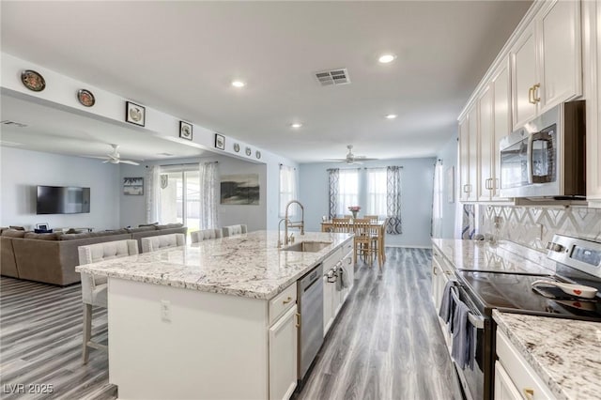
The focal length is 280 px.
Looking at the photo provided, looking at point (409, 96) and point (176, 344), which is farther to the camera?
point (409, 96)

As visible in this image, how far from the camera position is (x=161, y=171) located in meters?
8.12

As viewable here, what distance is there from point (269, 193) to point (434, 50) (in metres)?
5.14

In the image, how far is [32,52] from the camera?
226 centimetres

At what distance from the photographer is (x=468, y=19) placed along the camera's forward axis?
1841mm

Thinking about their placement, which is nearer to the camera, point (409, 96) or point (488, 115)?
point (488, 115)

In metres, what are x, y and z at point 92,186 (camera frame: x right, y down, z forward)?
(-5.99, -0.39, 7.92)

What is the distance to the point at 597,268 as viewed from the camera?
1.30m

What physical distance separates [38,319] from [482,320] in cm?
429

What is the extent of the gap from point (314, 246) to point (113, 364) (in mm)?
1979

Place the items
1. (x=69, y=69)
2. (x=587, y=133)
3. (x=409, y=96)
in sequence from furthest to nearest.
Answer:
(x=409, y=96)
(x=69, y=69)
(x=587, y=133)

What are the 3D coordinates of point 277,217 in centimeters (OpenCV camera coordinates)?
(-61, 46, 727)

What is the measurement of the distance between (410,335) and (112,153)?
7319mm

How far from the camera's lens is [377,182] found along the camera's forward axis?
8.17 meters

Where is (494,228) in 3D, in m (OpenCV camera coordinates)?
(2.17, 0.32, 3.09)

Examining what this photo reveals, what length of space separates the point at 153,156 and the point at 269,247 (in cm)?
625

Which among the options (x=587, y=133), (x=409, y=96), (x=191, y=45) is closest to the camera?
(x=587, y=133)

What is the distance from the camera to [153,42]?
2107 millimetres

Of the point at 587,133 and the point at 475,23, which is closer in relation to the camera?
the point at 587,133

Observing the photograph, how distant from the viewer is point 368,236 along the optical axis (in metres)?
5.80

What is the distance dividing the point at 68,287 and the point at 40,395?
295 cm

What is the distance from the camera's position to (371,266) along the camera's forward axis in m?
5.66

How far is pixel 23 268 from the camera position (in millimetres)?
4547
